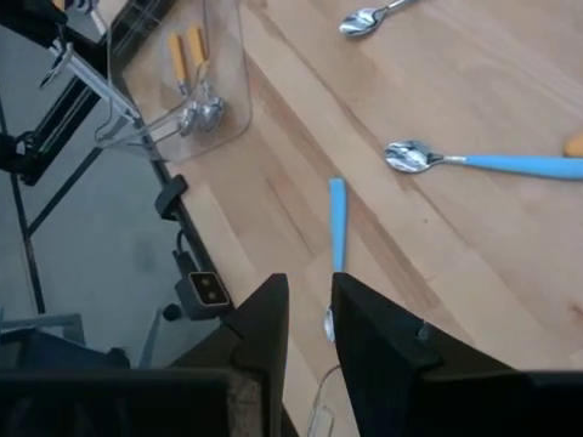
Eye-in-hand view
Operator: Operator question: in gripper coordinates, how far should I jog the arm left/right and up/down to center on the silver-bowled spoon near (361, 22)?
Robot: Right: 8 centimeters and up: 11 centimeters
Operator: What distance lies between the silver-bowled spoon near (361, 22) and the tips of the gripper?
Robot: 38 centimeters
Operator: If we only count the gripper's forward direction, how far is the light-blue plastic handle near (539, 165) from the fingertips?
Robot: 20 centimeters
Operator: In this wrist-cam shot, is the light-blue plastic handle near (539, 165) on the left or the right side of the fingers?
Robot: Right
